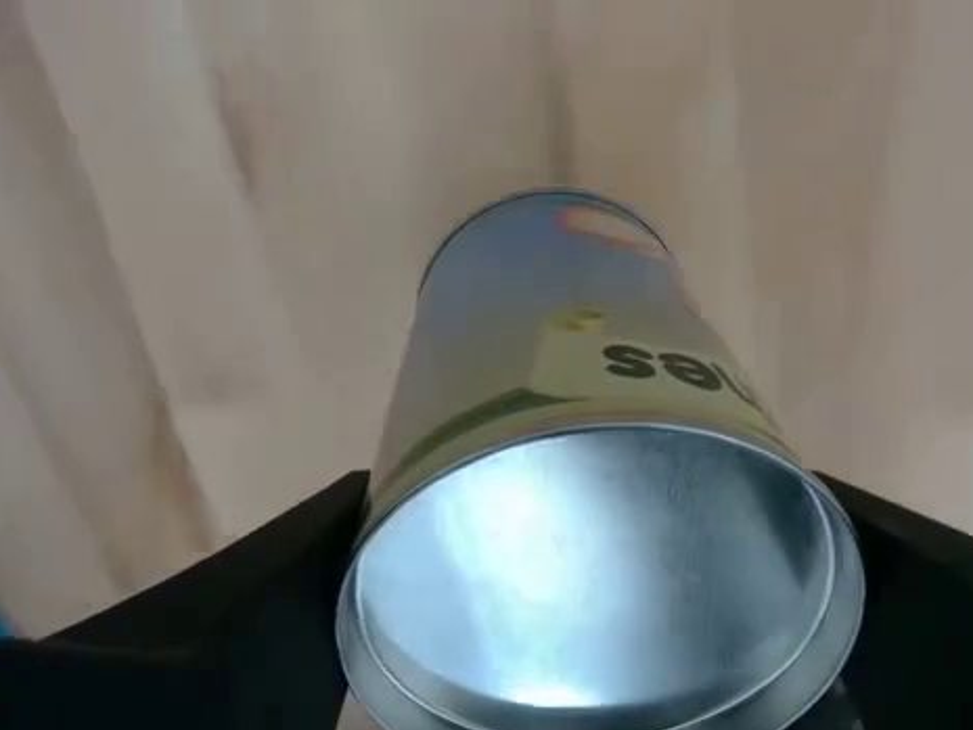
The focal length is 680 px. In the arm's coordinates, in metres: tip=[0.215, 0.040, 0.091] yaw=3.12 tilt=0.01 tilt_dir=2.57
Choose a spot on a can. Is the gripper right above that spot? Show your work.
Can: at (586, 482)
Going straight down, the gripper lands at: (593, 497)
Offset right in the picture: about -0.003 m
Offset up in the picture: about 0.011 m
Picture right, in the arm's axes = (cos(yaw), sin(yaw)) = (cos(3.12), sin(3.12)) = (-1.000, 0.022)
Picture up, in the arm's axes = (-sin(yaw), cos(yaw)) = (-0.022, -1.000)
Move = offset right * picture right + offset up * picture up = -0.003 * (-1.000, 0.022) + 0.011 * (-0.022, -1.000) = (0.003, -0.011) m
New position = tip + move = (0.215, 0.040) + (0.003, -0.011) = (0.218, 0.029) m
Distance to move = sqrt(0.003^2 + (-0.011)^2) = 0.011 m
Lined up (within 0.02 m)? 0.011 < 0.02, so yes
